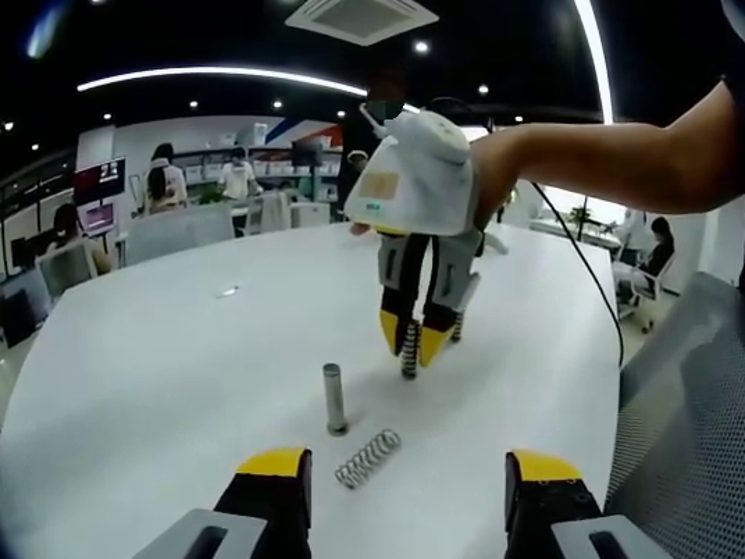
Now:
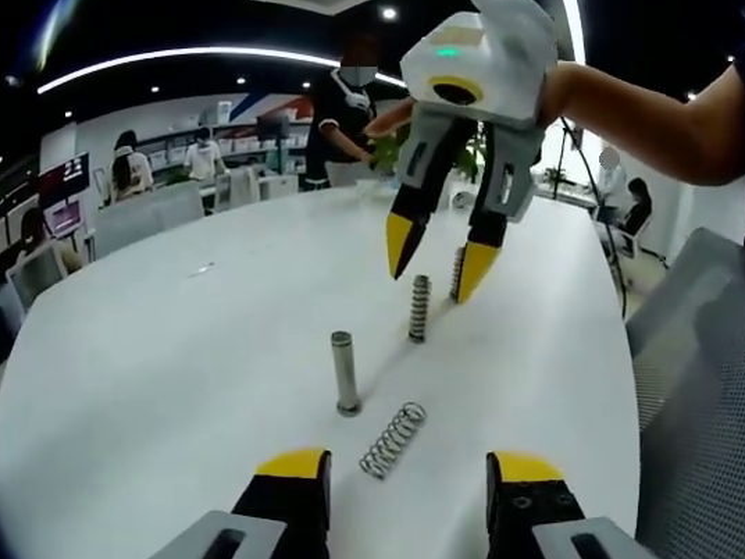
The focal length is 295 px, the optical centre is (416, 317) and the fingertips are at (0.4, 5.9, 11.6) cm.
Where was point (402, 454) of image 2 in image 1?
[375, 471]
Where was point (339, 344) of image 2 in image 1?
[330, 374]
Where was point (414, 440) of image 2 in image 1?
[389, 460]
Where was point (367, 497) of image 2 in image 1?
[341, 504]
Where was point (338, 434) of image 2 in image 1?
[324, 449]
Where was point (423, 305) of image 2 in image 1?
[414, 346]
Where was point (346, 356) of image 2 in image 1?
[335, 385]
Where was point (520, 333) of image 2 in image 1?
[508, 373]
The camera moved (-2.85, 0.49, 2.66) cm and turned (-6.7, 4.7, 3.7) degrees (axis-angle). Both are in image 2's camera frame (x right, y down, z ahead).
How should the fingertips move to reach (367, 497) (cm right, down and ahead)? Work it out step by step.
Match in image 1: (341, 504)
Lens distortion: too large to triangulate
Depth by eye: about 13.0 cm
Right of the camera: about -2.5 cm
Down from the camera: about 9.3 cm
From the fingertips = (right, down, depth) - fingertips = (-2.5, 9.3, 13.0) - (0.4, 5.9, 11.6) = (-2.9, 3.4, 1.4) cm
Would closing now pinch that exact spot? no
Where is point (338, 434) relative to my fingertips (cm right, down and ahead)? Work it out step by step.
Match in image 1: (324, 449)
Lens distortion: too large to triangulate
Depth by eye: about 16.4 cm
Right of the camera: about -4.7 cm
Down from the camera: about 7.1 cm
From the fingertips = (right, down, depth) - fingertips = (-4.7, 7.1, 16.4) - (0.4, 5.9, 11.6) = (-5.1, 1.2, 4.8) cm
Would closing now pinch that exact spot? no
